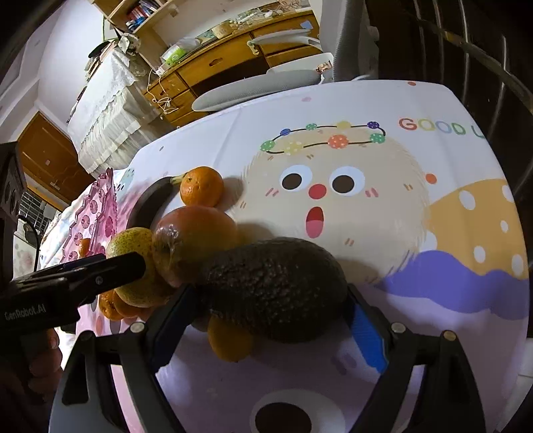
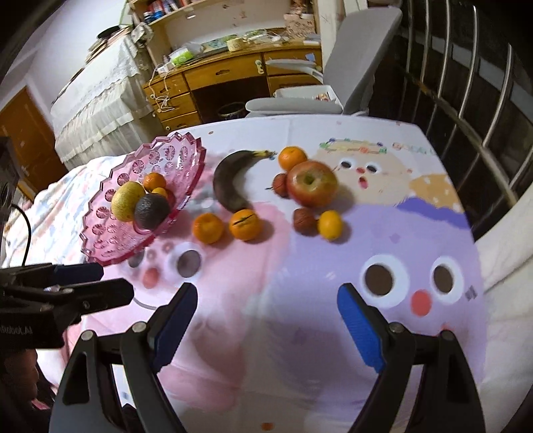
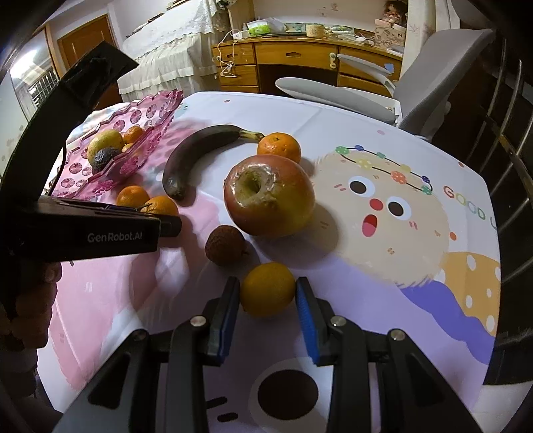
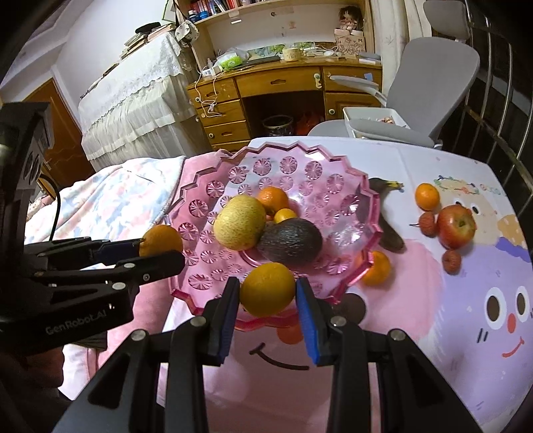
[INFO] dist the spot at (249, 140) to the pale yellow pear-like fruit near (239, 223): 123.0 centimeters
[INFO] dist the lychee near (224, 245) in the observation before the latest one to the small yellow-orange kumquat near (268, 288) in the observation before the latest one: 4.9 centimeters
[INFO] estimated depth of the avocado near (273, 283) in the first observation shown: 8.8 centimeters
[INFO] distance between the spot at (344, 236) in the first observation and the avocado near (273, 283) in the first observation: 7.2 centimeters
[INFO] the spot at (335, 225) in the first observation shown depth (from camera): 14.1 centimeters
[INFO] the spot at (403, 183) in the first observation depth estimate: 13.0 centimeters
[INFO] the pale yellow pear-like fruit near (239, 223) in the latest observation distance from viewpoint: 24.0 centimeters
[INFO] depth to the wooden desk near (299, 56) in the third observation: 78.0 centimeters
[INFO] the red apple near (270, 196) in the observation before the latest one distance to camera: 12.7 centimeters
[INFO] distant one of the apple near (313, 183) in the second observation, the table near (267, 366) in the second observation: the apple
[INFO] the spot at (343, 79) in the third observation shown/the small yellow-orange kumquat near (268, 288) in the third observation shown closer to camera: the small yellow-orange kumquat near (268, 288) in the third observation shown
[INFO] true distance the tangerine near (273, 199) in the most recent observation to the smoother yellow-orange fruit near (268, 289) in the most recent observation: 18.2 centimeters
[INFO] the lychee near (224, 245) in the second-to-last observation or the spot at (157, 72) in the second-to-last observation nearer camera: the lychee near (224, 245) in the second-to-last observation
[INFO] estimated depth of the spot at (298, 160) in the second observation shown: 29.3 centimeters
